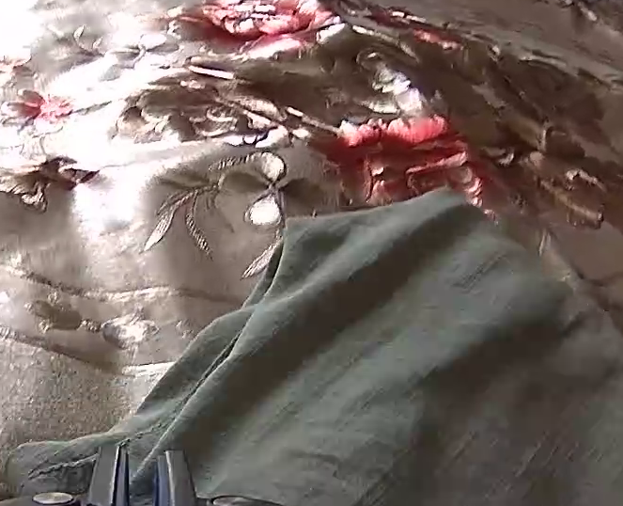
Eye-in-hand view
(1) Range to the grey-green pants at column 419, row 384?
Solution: 0.183 m.
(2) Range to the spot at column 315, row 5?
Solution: 0.458 m.
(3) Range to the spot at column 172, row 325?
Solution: 0.222 m.
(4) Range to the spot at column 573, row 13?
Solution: 0.673 m.
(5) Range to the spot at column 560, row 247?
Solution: 0.314 m.
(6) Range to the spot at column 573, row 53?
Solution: 0.567 m.
